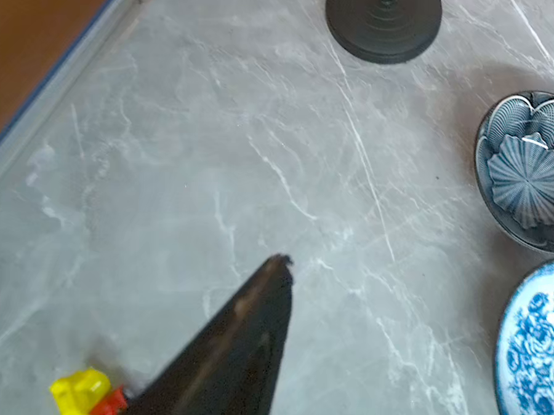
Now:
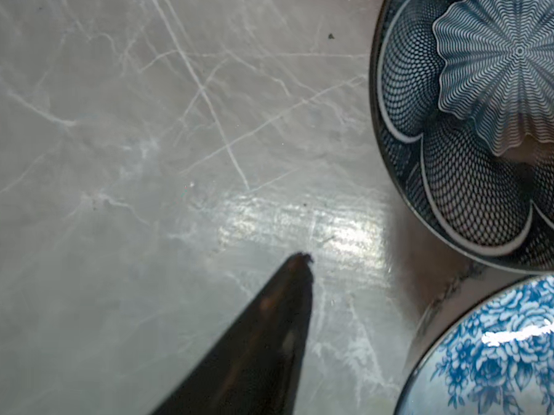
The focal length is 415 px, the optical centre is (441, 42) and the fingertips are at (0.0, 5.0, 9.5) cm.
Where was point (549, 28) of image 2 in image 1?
[539, 170]
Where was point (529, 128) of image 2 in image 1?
[538, 218]
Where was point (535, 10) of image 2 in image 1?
[531, 162]
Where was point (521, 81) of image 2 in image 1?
[531, 196]
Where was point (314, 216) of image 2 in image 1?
[428, 284]
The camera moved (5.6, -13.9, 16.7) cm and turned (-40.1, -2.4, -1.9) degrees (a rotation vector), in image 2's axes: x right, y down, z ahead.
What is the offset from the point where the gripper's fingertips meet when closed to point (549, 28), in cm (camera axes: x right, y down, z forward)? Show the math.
Match in image 1: (539, 170)
Lens distortion: small, but non-square pixels can throw off triangulation
Estimated depth ≈ 15.9 cm
Right of the camera = (x − centre x) × depth ÷ focal length = (549 − 441) × 15.9 ÷ 415 = 4.1 cm
Down from the camera = (y − centre y) × depth ÷ focal length = (28 − 42) × 15.9 ÷ 415 = -0.5 cm
Offset = (right, down, depth) − fingertips = (4.1, -0.5, 15.9) − (0.0, 5.0, 9.5) = (4.1, -5.5, 6.4) cm
Between the fingers? no
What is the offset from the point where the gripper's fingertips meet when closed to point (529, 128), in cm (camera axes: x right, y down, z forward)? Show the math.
Match in image 1: (538, 218)
Lens distortion: small, but non-square pixels can throw off triangulation
Estimated depth ≈ 16.3 cm
Right of the camera ≈ 3.4 cm
Down from the camera ≈ 3.2 cm
Offset = (right, down, depth) − fingertips = (3.4, 3.2, 16.3) − (0.0, 5.0, 9.5) = (3.4, -1.8, 6.8) cm
Between the fingers? no
